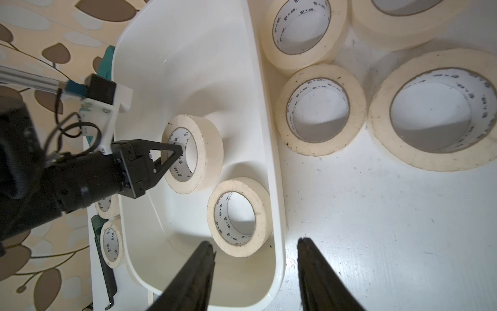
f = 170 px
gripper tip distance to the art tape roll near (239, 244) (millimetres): 203
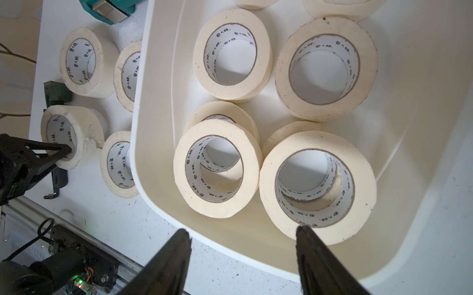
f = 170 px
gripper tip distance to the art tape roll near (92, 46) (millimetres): 412
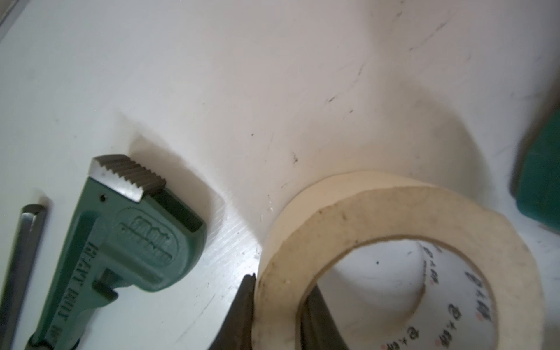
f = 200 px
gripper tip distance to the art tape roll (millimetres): 88
